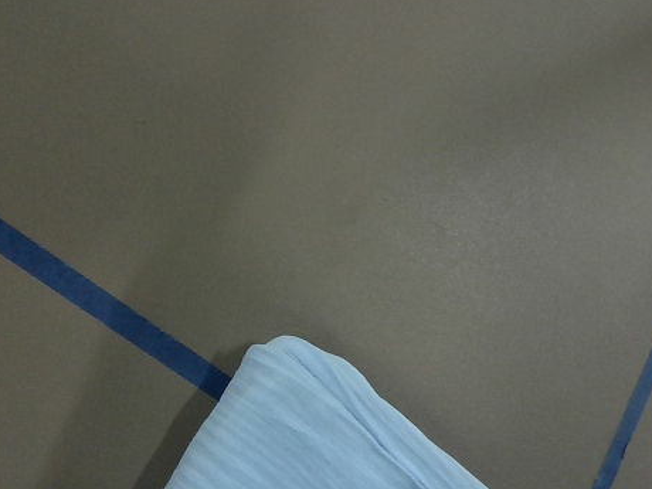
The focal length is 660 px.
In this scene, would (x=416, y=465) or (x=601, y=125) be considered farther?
(x=601, y=125)

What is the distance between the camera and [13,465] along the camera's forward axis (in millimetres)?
223

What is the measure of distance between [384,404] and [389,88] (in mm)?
136

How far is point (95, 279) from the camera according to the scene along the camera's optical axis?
0.239 m

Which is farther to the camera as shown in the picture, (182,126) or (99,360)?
(182,126)

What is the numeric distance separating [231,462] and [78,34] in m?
0.171

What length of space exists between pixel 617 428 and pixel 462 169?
5.73 inches

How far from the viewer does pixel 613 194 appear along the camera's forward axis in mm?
333

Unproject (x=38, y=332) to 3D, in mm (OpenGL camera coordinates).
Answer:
(-101, -31, -230)

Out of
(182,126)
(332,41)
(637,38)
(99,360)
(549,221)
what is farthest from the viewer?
(637,38)

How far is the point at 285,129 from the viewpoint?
0.273 metres

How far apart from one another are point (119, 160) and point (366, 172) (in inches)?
4.03

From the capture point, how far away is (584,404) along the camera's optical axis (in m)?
0.314

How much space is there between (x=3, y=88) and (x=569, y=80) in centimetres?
25.8

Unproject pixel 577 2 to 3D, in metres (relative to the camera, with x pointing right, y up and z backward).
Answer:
(0.128, 0.124, -0.338)

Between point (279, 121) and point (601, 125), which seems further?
point (601, 125)

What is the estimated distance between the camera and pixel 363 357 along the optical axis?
275mm

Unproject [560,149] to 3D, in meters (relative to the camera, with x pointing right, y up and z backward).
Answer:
(0.115, 0.046, -0.324)

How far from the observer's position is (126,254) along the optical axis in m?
0.244

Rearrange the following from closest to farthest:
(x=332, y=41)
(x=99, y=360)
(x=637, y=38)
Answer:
(x=99, y=360) → (x=332, y=41) → (x=637, y=38)

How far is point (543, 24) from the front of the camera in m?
0.328

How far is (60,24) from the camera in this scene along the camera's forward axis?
0.244 m

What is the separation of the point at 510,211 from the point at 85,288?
0.190m
